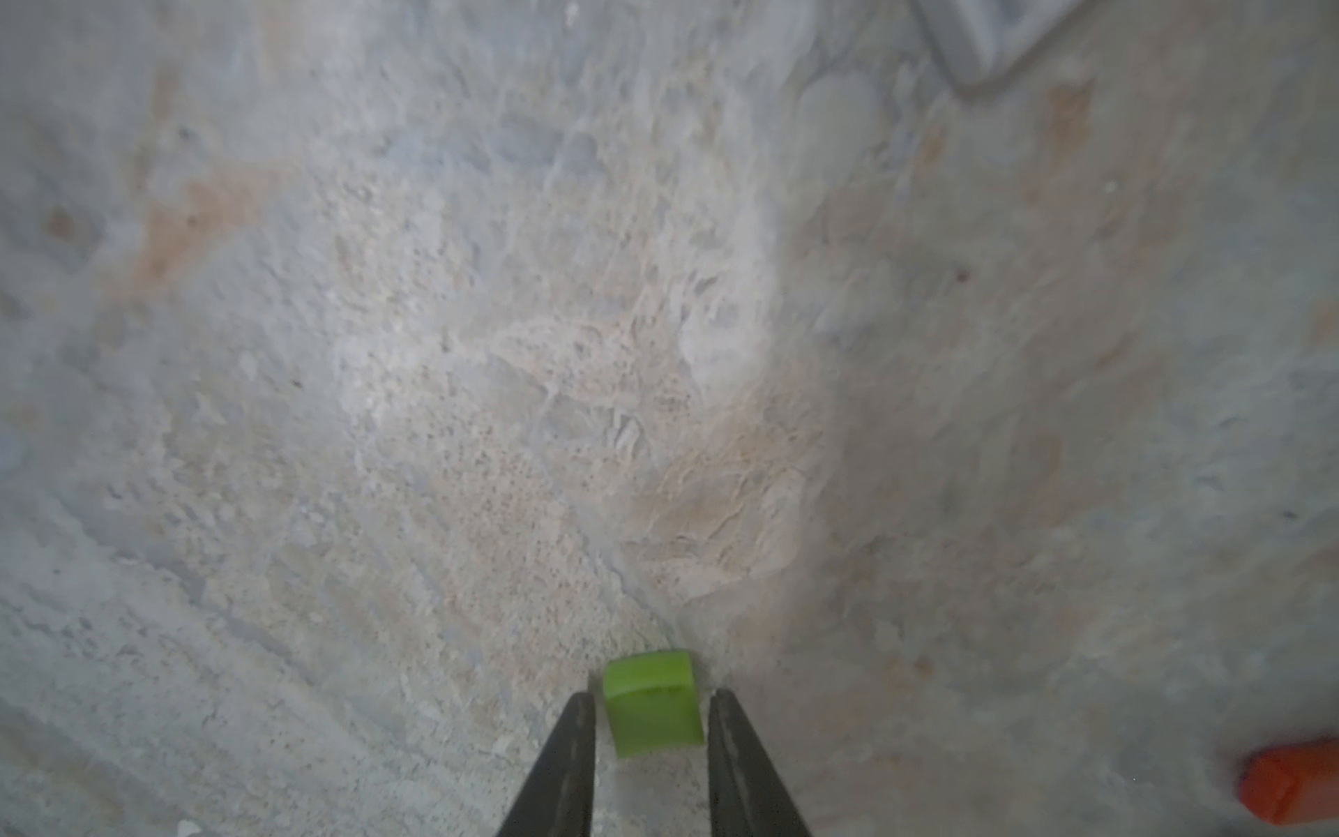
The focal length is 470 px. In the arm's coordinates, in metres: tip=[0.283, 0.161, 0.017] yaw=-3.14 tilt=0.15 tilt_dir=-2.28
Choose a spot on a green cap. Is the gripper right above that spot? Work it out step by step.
Green cap: pixel (653, 713)
Where the gripper would land: (653, 710)
Gap right in the image ≈ 0.000 m
Gap up in the image ≈ 0.002 m
Image right, in the arm's axes = (cos(yaw), sin(yaw)) = (cos(-3.14), sin(-3.14)) = (-1.000, -0.002)
Image up, in the arm's axes = (-sin(yaw), cos(yaw)) = (0.002, -1.000)
Move = gap right × image right + gap up × image up = 0.000 × (-1.000, -0.002) + 0.002 × (0.002, -1.000) = (0.000, -0.002) m
Target = tip + move = (0.283, 0.161) + (0.000, -0.002) = (0.283, 0.159) m
Length of the move = √(0.000² + (-0.002)²) = 0.002 m
Lined up (within 0.02 m)? 0.002 < 0.02, so yes
